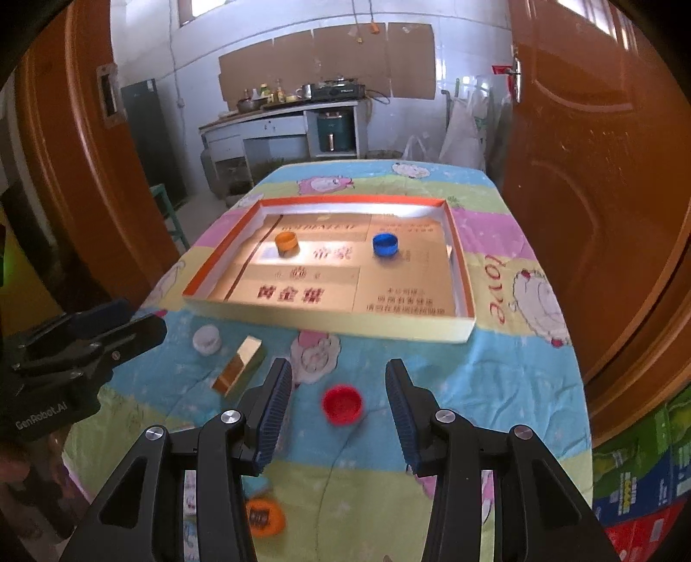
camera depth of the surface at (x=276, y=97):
168.1 centimetres
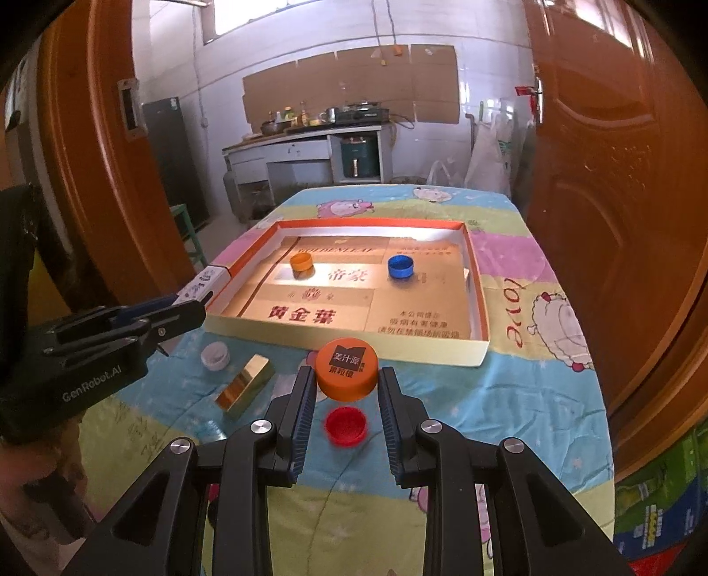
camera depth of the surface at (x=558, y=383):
18.3 centimetres
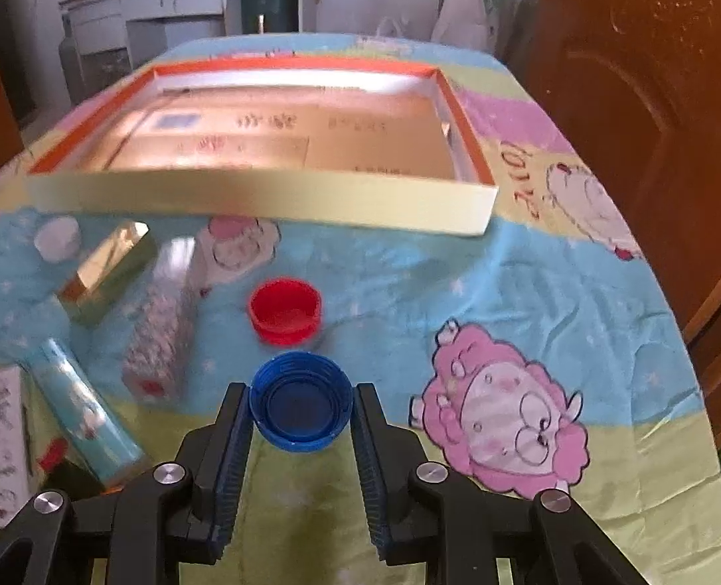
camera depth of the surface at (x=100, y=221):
21.5 centimetres
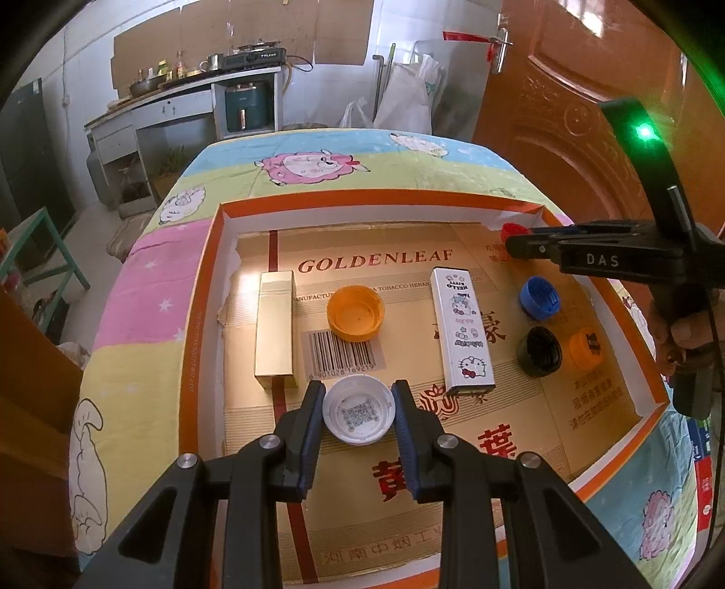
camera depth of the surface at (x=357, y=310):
14.7 centimetres
